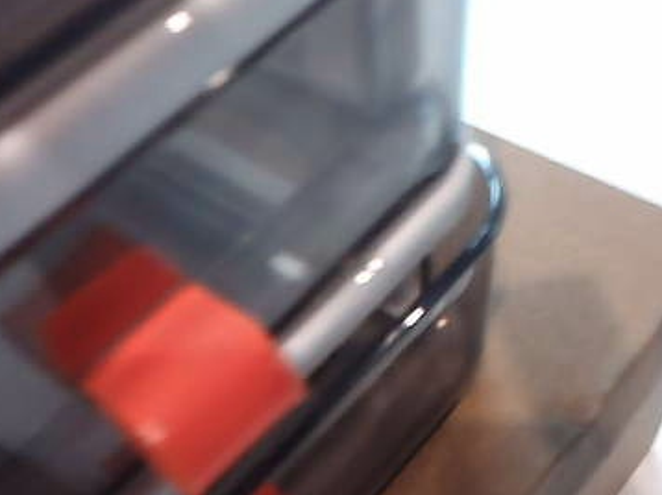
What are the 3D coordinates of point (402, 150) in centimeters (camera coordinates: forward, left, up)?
(11.3, -0.9, 1.3)

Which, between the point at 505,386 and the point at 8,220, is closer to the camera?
the point at 8,220

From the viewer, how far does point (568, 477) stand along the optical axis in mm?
159

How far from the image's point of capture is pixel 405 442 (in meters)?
0.15

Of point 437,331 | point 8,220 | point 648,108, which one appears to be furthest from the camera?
point 648,108

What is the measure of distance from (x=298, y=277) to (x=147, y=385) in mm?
36

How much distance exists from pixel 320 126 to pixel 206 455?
4.2cm

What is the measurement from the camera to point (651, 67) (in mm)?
349

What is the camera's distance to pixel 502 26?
1.236ft

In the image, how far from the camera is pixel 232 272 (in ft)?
0.32

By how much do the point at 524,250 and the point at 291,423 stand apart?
8.2 centimetres

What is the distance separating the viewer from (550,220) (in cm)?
18.5

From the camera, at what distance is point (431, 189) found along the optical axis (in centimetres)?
11.9

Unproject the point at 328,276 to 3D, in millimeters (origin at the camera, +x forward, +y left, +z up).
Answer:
(110, 0, -4)

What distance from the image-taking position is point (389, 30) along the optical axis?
0.10 metres

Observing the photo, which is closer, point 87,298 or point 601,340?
point 87,298

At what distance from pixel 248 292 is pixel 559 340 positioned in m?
0.09

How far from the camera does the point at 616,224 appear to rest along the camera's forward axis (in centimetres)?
18.2

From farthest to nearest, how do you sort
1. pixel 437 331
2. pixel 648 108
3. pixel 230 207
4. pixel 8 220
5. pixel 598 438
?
pixel 648 108 → pixel 598 438 → pixel 437 331 → pixel 230 207 → pixel 8 220

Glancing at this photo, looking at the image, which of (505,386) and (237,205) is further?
(505,386)

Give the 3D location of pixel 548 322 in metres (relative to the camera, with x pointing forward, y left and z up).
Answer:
(0.167, -0.042, -0.015)

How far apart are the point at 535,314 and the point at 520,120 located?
0.601 feet

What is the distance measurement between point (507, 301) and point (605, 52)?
8.68 inches
